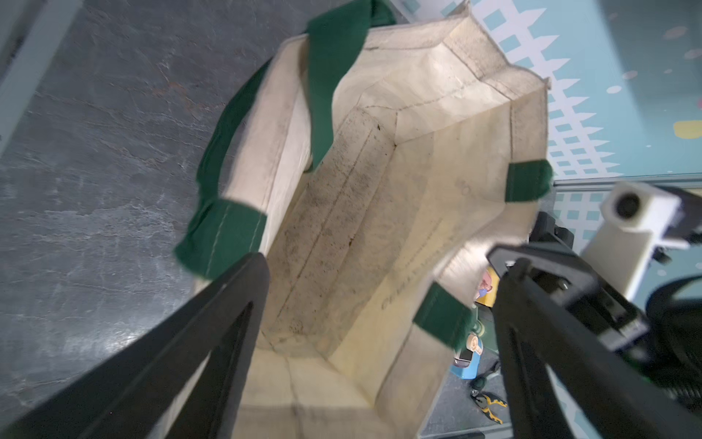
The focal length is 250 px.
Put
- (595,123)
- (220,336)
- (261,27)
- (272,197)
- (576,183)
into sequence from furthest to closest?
(576,183), (595,123), (261,27), (272,197), (220,336)

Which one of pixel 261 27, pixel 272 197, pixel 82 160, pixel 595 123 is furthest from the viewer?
pixel 595 123

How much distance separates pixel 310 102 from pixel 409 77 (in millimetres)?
124

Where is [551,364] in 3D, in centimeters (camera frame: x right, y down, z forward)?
(5.1, 3.7, 6.3)

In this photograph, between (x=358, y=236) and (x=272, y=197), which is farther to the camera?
(x=358, y=236)

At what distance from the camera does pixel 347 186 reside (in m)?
0.372

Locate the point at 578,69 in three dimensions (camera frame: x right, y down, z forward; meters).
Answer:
(0.405, -0.244, 0.442)

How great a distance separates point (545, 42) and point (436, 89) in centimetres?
33.0

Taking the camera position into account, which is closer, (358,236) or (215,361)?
(215,361)

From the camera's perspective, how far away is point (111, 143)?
9.56 inches

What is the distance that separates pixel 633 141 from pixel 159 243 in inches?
36.57

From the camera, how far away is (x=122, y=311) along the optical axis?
0.243m

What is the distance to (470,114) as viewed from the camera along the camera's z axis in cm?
27.2

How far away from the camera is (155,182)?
0.260 m

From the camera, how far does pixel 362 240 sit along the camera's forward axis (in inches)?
14.29

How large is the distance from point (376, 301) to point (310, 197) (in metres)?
0.162

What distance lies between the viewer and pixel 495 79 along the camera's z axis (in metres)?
0.220

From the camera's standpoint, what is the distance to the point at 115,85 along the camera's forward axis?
243 millimetres

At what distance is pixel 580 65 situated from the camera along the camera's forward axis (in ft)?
1.430

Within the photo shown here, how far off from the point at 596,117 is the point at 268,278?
738 mm

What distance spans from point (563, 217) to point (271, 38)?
3.175 feet

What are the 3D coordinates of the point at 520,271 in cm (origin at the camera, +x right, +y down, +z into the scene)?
(5.8, 1.9, 8.6)

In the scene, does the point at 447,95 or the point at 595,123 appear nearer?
the point at 447,95
